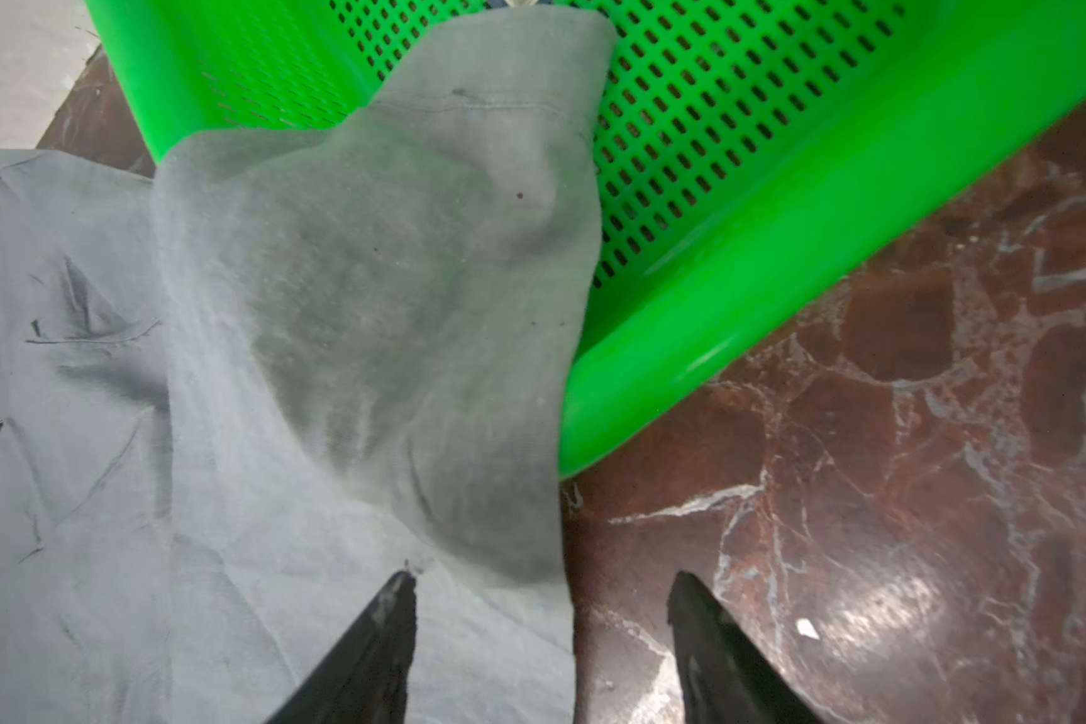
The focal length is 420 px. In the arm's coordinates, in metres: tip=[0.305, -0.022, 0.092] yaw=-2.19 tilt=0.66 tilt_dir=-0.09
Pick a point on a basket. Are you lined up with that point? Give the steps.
Basket: at (811, 99)
Going straight down, the gripper lands at: (609, 499)
Error right in the image ≈ 0.078 m
Error up in the image ≈ 0.139 m
Image right, in the arm's axes = (cos(yaw), sin(yaw)) = (cos(-2.19), sin(-2.19)) = (-0.580, -0.814)
Image up, in the arm's axes = (-sin(yaw), cos(yaw)) = (0.814, -0.580)
Move = error right × image right + error up × image up = 0.078 × (-0.580, -0.814) + 0.139 × (0.814, -0.580) = (0.068, -0.144) m
New position = tip + move = (0.305, -0.022) + (0.068, -0.144) = (0.373, -0.166) m
Distance to move = √(0.068² + (-0.144)²) = 0.159 m
Lined up (within 0.02 m)? 0.159 ≥ 0.02, so no
